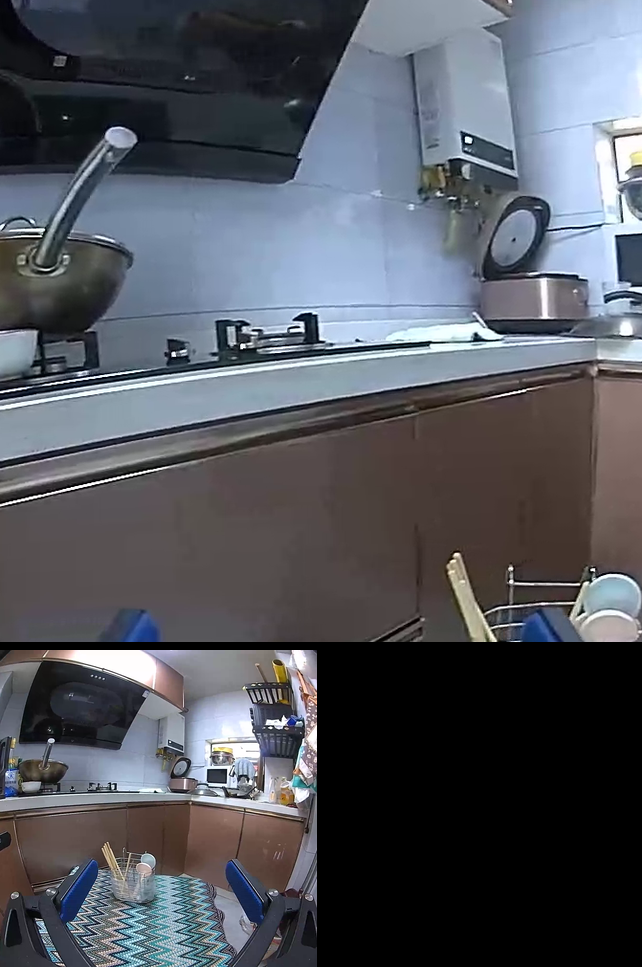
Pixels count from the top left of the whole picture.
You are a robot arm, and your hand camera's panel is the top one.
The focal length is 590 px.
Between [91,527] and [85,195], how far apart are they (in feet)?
1.004

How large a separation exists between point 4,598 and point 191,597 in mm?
195

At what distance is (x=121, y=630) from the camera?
10.7 centimetres

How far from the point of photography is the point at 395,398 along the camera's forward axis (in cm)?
73.9

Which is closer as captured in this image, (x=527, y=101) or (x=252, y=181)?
(x=252, y=181)

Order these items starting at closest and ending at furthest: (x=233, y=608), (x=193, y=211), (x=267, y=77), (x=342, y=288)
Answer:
(x=233, y=608) → (x=267, y=77) → (x=193, y=211) → (x=342, y=288)

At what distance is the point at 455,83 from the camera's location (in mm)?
1583

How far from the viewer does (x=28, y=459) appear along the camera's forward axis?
439mm

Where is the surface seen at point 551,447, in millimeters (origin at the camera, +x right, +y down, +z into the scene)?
(432, 223, 1020)

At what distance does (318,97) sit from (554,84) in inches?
39.63

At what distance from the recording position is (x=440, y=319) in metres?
1.700

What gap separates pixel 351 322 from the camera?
1467 mm

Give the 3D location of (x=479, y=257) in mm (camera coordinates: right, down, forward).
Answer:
(464, -198, 1698)

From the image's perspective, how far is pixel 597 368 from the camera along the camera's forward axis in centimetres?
114.5

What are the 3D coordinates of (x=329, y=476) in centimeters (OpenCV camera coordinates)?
(1.0, 17.8, 65.8)

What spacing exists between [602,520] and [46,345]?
44.65 inches

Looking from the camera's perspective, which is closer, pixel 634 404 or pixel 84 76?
pixel 84 76

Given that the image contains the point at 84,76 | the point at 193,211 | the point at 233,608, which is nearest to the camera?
the point at 233,608

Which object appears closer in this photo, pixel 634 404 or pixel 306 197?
pixel 634 404

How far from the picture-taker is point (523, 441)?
948mm

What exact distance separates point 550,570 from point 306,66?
3.675 ft

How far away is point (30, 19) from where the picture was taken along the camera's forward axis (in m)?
0.669

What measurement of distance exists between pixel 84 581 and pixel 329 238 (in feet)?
3.591
